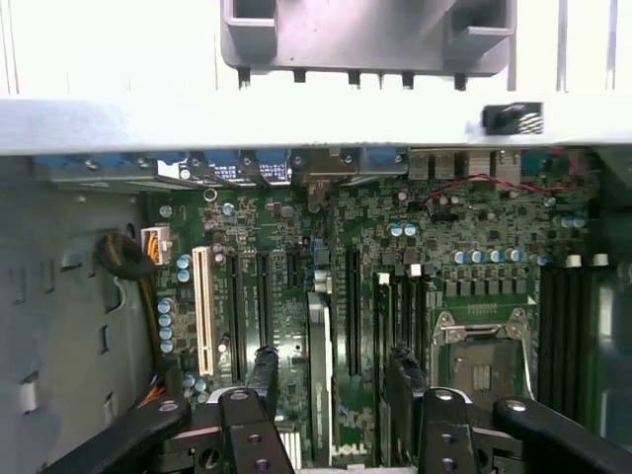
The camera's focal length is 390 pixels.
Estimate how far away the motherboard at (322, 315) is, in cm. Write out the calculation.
True span ~ 27.4 cm
Edges: (160, 332), (542, 293)
Span in the image = sqrt((542 - 160)**2 + (332 - 293)**2) = 384 px
Depth = focal length * true span / span in the image = 390 * 27.4 / 384 = 27.8 cm
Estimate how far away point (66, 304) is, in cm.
17.5
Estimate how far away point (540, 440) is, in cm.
8.6
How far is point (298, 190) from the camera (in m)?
0.27
